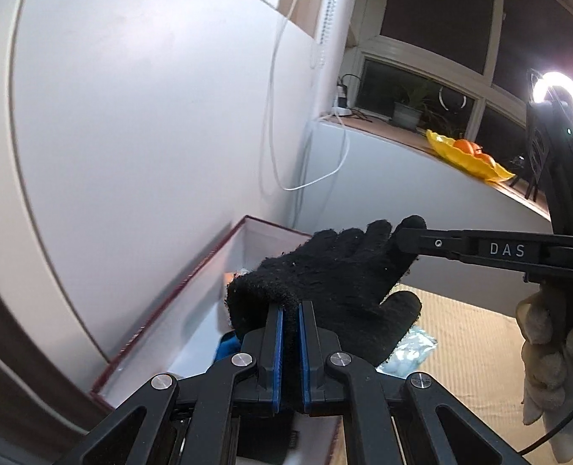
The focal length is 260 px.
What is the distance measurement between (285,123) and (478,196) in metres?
0.53

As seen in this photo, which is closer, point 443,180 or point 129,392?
point 129,392

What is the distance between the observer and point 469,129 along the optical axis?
3.415 ft

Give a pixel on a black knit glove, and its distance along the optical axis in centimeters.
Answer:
(330, 273), 15.1 centimeters

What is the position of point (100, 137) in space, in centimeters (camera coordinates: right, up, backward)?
(-11.3, 5.9, -12.0)

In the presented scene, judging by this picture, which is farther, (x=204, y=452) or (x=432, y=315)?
(x=432, y=315)

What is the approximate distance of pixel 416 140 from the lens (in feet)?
2.48

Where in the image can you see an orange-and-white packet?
(232, 276)

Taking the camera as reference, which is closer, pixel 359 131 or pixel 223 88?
pixel 223 88

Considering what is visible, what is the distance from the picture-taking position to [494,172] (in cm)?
49.5

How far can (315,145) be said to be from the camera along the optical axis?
63.9cm

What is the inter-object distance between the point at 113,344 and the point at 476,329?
1.779 ft

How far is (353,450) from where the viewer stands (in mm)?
43

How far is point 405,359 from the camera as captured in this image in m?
0.30

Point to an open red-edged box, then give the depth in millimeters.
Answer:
[177, 311], 247 millimeters

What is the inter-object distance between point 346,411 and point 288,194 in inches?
23.55

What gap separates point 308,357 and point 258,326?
0.175 feet

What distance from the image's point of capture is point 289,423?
213 mm

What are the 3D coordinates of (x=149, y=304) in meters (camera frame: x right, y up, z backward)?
(-0.133, -0.069, -0.220)

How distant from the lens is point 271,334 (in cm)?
9.3
